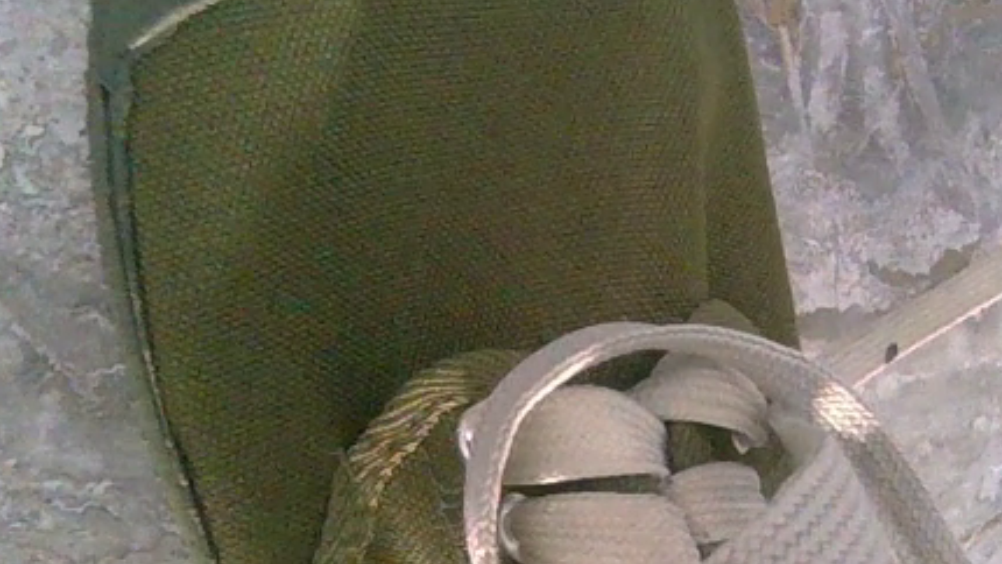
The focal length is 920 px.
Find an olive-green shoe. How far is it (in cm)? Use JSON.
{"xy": [425, 120], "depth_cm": 11.5}
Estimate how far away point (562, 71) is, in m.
0.123
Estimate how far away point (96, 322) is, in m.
0.131
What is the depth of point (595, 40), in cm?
12.5
